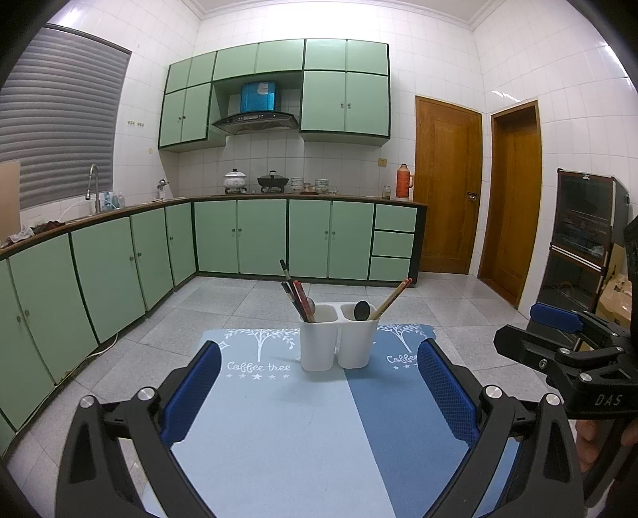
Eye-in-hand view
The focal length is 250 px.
(1) Estimate the distance between the camera and the blue mat at <303, 430>. Report lengths in metres. Round it.
Solution: about 0.3 metres
(2) how far away is the point at <440, 197> from the point at <138, 154>
Report lengths in metres. Round it.
Solution: about 3.2 metres
(3) i need the depth for the smooth white twin-cup holder at <338, 341>
Report lengths in metres. Round it.
Solution: about 0.5 metres
(4) How far does the point at <165, 293> lie from the point of view of this shot in metres? Round it.
Solution: about 1.7 metres
(5) How far from the camera would you say the point at <473, 126> is in metres? Round it.
Solution: about 2.0 metres
